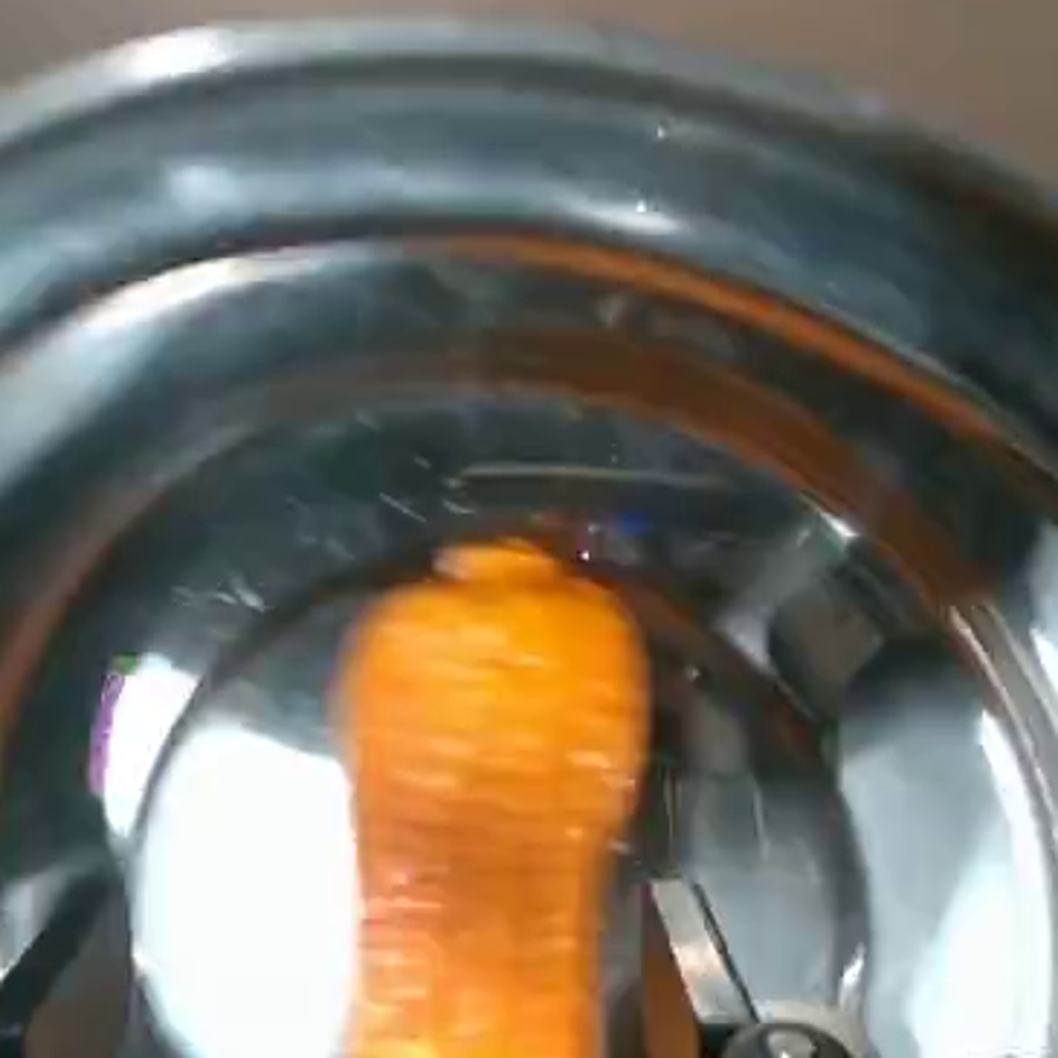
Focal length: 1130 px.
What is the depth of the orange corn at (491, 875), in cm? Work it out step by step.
Physical size: about 3.8 cm
Opposite edges: (356, 872), (611, 878)
Size in pixels = sqrt((611 - 356)^2 + (878 - 872)^2) = 255 px
Distance from the camera = focal length * physical size / size in pixels = 1130 * 3.8 / 255 = 16.8 cm
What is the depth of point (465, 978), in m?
0.168
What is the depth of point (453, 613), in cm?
16.9
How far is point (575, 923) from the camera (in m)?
0.167
